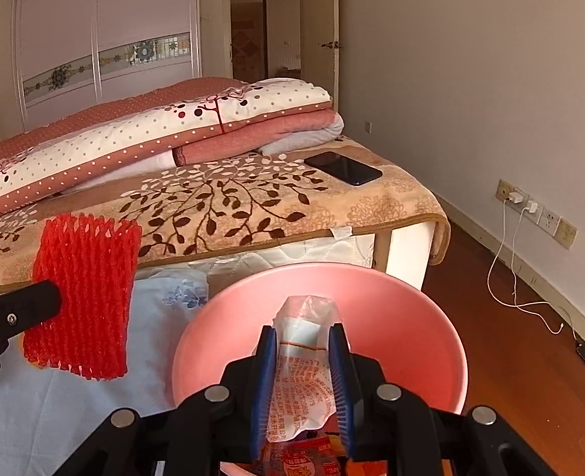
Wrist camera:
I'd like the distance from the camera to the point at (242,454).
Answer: Roughly 2.4 inches from the viewpoint.
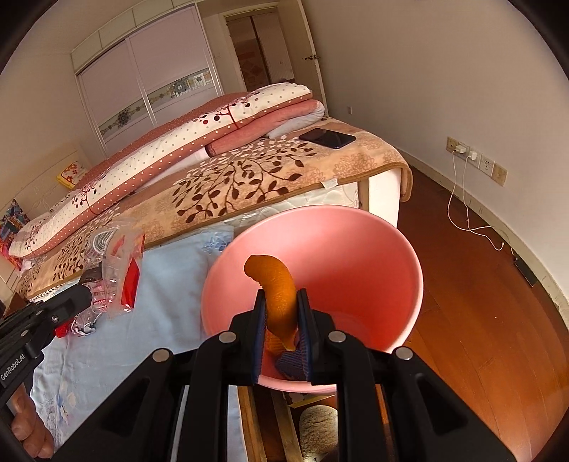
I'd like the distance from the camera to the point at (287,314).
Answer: Roughly 4.2 inches from the viewpoint.
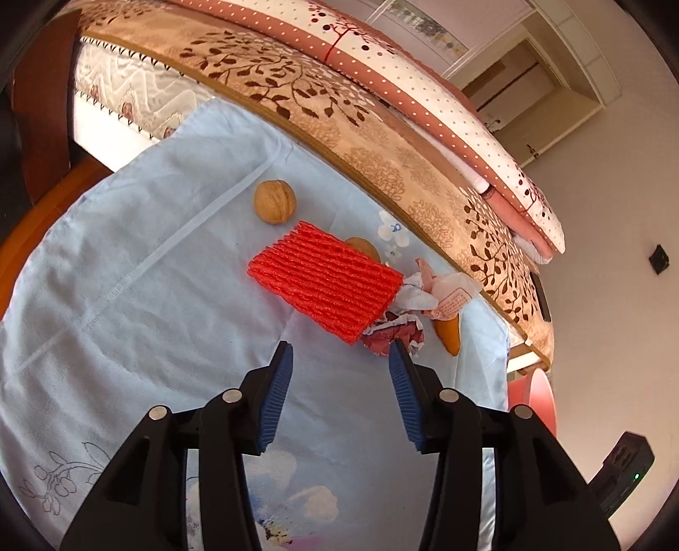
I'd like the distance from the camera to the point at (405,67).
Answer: Roughly 16.1 inches from the viewpoint.
